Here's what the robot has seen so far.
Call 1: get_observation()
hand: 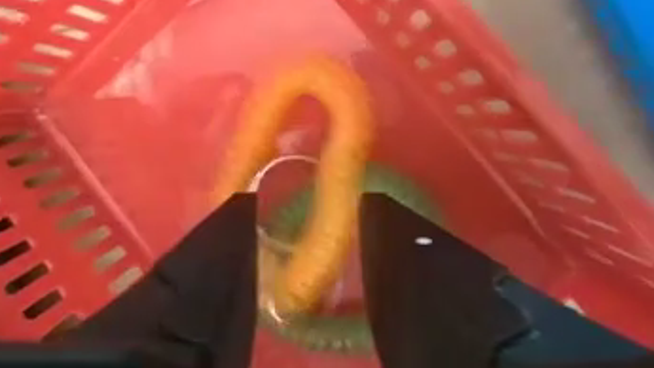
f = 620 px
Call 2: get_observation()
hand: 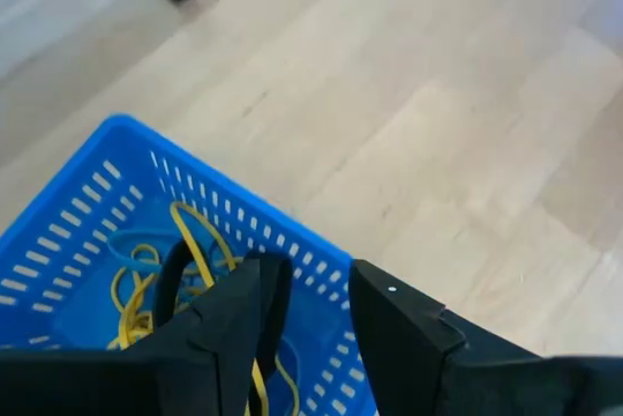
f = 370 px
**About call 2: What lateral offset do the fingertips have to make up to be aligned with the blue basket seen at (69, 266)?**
10.6 cm to the left, approximately.

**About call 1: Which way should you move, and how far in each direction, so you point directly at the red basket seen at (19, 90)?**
The offset is 7.3 cm to the left and 0.5 cm up.

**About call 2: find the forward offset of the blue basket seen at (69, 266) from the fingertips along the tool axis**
Roughly 6.3 cm.

